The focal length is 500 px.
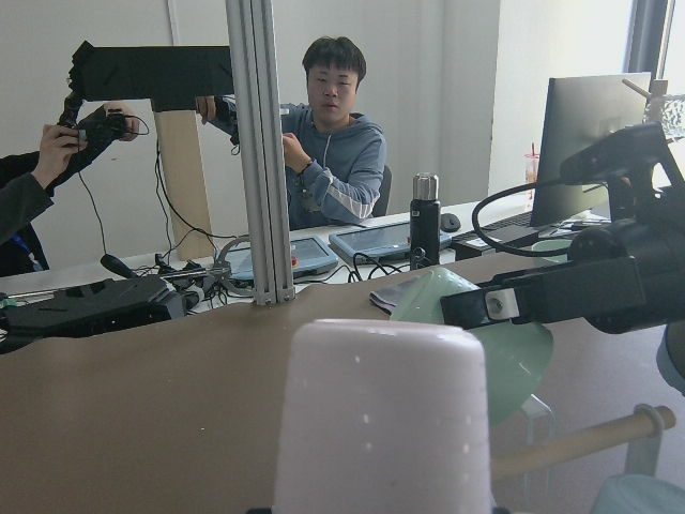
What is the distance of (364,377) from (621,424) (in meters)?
0.237

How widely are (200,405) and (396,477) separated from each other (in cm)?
52.5

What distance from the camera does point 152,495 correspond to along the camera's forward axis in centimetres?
46.9

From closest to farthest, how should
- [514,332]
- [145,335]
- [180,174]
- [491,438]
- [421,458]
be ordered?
1. [421,458]
2. [514,332]
3. [491,438]
4. [145,335]
5. [180,174]

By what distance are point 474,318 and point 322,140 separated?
1.580m

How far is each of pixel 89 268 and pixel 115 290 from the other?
51.1cm

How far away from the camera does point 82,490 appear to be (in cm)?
47.8

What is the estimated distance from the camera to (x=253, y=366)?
67.3 centimetres

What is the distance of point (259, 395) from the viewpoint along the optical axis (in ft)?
2.004

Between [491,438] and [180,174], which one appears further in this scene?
[180,174]

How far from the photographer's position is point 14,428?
567 mm

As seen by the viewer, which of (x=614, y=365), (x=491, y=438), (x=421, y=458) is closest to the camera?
(x=421, y=458)

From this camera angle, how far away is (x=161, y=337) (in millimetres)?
755

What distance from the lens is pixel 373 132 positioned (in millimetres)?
1822

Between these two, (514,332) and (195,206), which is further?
(195,206)

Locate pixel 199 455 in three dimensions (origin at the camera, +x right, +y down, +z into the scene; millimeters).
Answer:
(-149, 203, 517)

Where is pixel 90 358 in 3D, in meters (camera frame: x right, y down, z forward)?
(-0.358, 0.139, 0.706)

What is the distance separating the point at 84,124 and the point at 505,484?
3.880 ft

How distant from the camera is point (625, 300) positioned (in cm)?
28.3

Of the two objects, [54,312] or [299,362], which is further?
[54,312]

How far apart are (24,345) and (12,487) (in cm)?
31.6

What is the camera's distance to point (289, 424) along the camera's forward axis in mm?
132

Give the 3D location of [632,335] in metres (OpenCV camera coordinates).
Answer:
(0.415, 0.109, 0.713)
